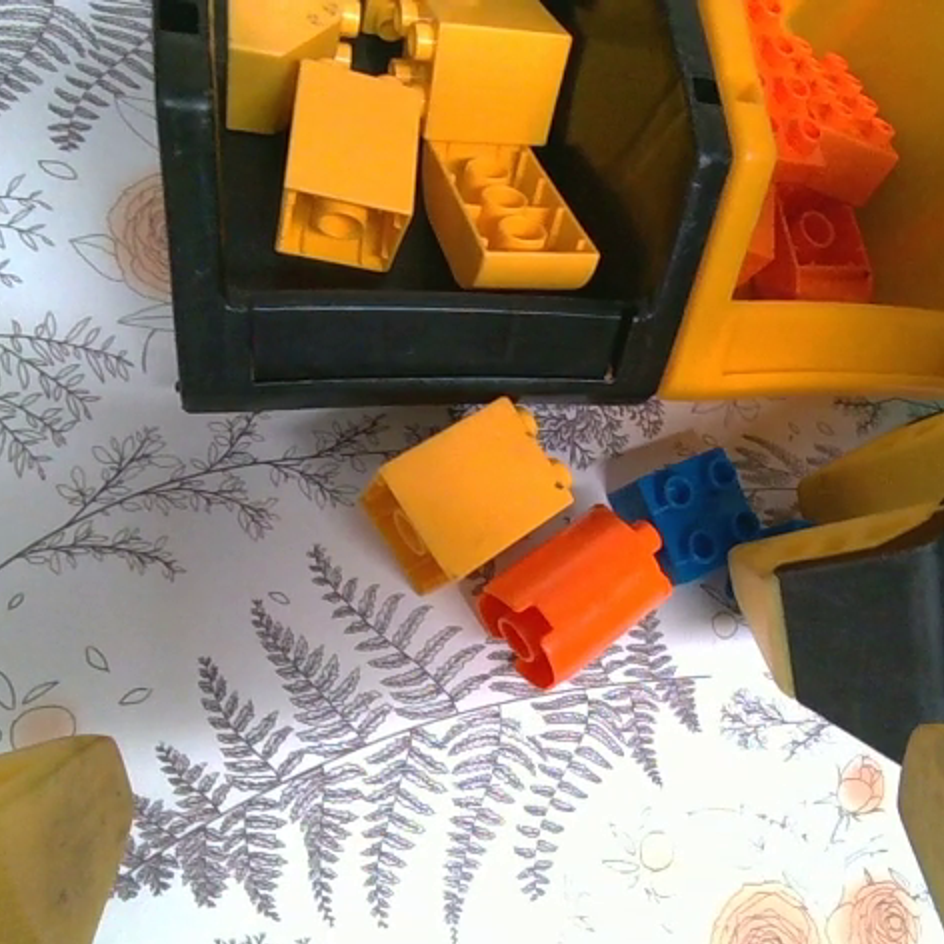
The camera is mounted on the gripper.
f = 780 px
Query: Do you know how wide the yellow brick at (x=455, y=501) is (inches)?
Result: 1.2 inches
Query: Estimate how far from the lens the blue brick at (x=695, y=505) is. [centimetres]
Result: It's roughly 21.8 centimetres from the lens.
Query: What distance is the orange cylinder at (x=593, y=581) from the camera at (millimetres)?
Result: Its depth is about 191 millimetres.
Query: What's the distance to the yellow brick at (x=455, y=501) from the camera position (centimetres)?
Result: I'd say 18.3 centimetres.
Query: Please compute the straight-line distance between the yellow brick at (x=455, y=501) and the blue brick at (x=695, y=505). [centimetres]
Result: Around 7.4 centimetres, point to point.
